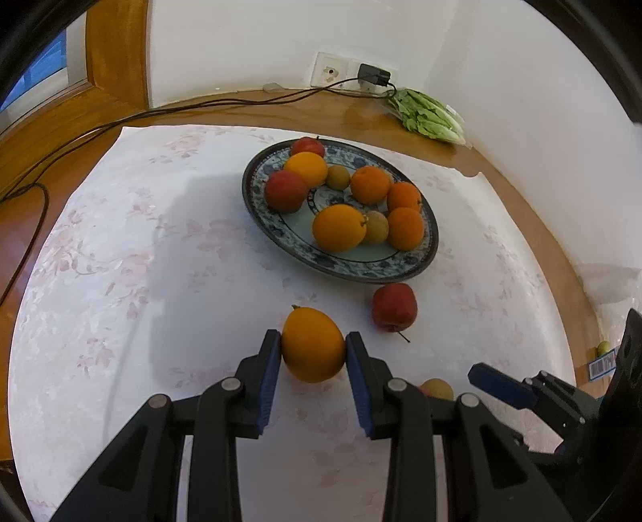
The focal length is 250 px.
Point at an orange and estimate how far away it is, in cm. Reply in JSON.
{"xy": [312, 345], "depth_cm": 10.8}
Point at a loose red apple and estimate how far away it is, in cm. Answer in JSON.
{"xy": [394, 305], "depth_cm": 14.0}
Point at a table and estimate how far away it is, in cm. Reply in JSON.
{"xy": [120, 281], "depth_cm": 13.0}
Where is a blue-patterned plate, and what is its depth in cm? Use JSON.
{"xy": [431, 244], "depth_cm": 19.0}
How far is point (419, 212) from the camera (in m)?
0.197
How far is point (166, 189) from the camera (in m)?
0.180
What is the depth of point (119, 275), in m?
0.132
